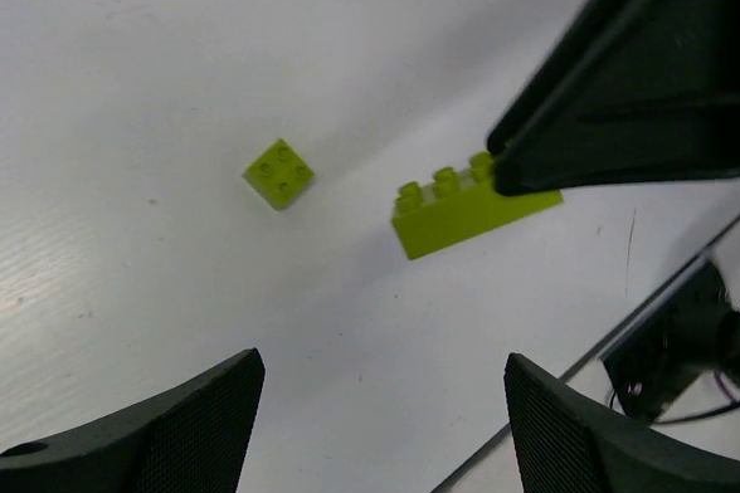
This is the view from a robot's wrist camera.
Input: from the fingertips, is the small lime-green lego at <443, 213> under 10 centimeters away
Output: Yes
